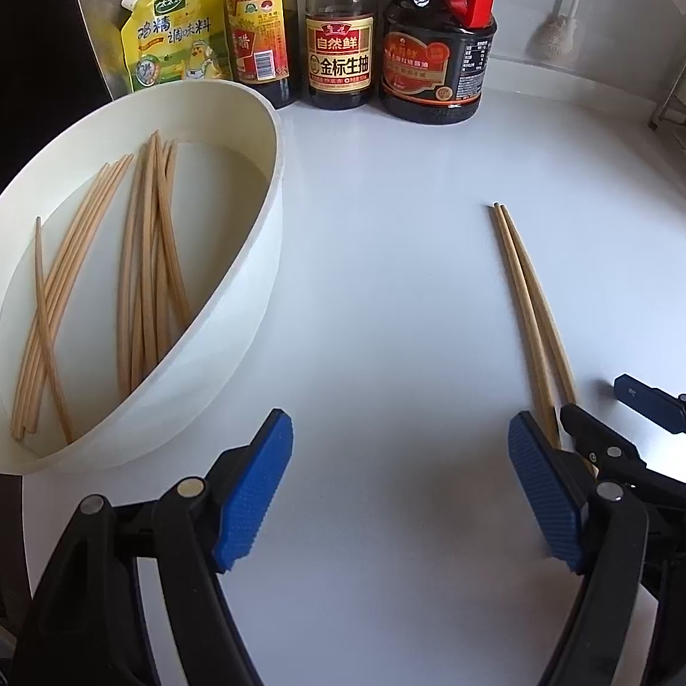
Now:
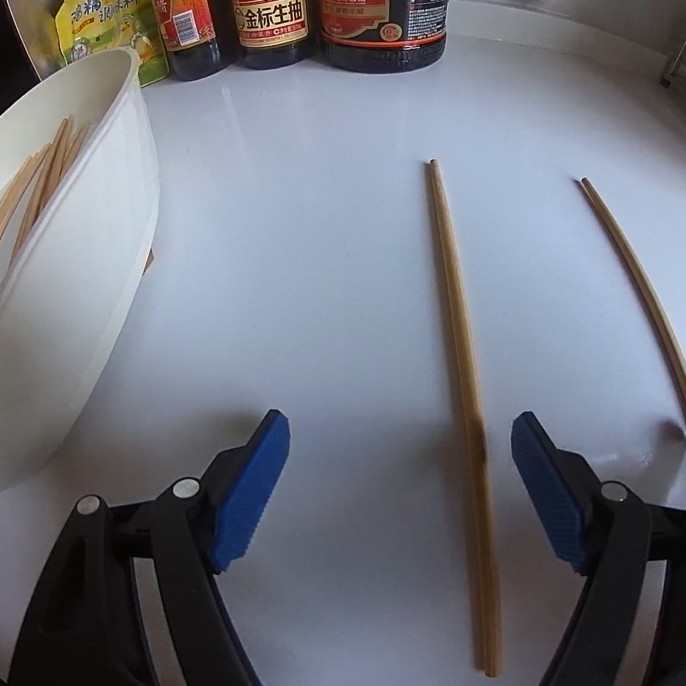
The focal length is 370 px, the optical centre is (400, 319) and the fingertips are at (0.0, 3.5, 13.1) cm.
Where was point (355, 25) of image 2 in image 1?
[416, 85]
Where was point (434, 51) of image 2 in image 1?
[472, 107]
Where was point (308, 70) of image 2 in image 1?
[367, 114]
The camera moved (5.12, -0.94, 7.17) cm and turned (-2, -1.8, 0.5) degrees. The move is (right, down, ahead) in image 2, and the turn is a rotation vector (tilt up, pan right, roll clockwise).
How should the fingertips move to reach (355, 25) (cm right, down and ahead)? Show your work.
In image 1: (416, 85)
Lens distortion: too large to triangulate
Estimated depth: about 19.4 cm
Right of the camera: about -3.2 cm
Down from the camera: about -20.3 cm
Offset = (right, down, depth) - fingertips = (-3.2, -20.3, 19.4) - (0.0, 3.5, 13.1) = (-3.2, -23.8, 6.3) cm
Between the fingers? no
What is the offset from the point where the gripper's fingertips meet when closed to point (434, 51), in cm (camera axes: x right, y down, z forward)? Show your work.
In image 1: (472, 107)
Lens distortion: too large to triangulate
Estimated depth: about 22.7 cm
Right of the camera: about 2.6 cm
Down from the camera: about -20.4 cm
Offset = (right, down, depth) - fingertips = (2.6, -20.4, 22.7) - (0.0, 3.5, 13.1) = (2.6, -23.9, 9.6) cm
Between the fingers? no
